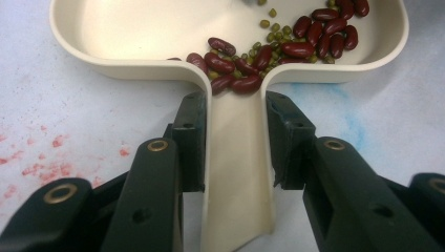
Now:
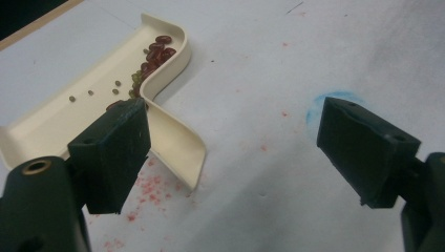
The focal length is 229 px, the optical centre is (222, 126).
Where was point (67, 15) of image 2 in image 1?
out of view
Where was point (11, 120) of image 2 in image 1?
out of view
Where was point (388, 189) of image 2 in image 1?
on the gripper
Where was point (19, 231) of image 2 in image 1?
on the gripper
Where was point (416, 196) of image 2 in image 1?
on the gripper
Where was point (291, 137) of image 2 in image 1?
[255, 131]
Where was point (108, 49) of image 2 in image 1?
out of view
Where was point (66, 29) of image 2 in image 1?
out of view
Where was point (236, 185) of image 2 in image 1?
hidden
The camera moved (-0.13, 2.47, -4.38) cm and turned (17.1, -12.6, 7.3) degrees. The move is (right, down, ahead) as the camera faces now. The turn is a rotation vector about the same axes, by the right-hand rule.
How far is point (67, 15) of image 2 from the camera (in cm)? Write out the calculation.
Same point in image 1: out of view, so can't triangulate
Depth by eye ≈ 32.4 cm
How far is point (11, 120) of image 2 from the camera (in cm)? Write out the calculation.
Same point in image 1: out of view, so can't triangulate
Depth by eye ≈ 22.3 cm
